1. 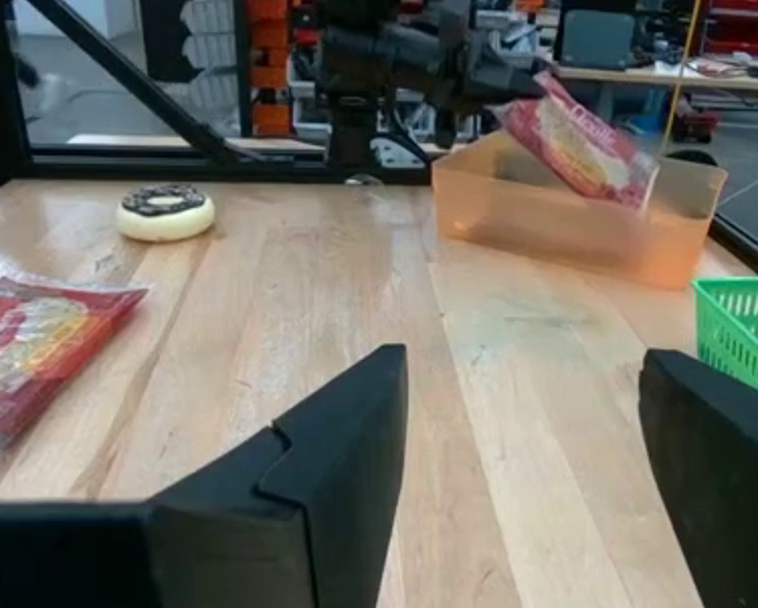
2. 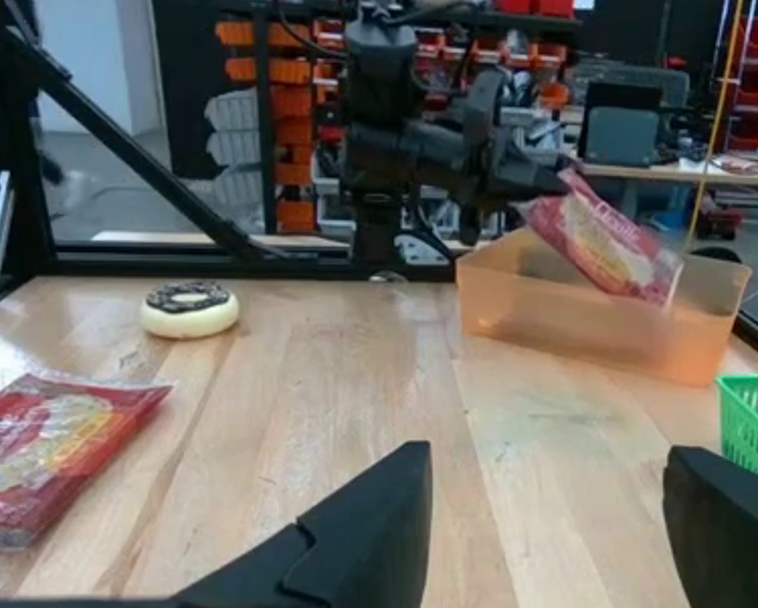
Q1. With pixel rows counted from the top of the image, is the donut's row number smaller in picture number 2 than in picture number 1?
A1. no

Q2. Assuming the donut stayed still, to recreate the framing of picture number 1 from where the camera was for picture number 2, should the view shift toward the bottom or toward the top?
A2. toward the bottom

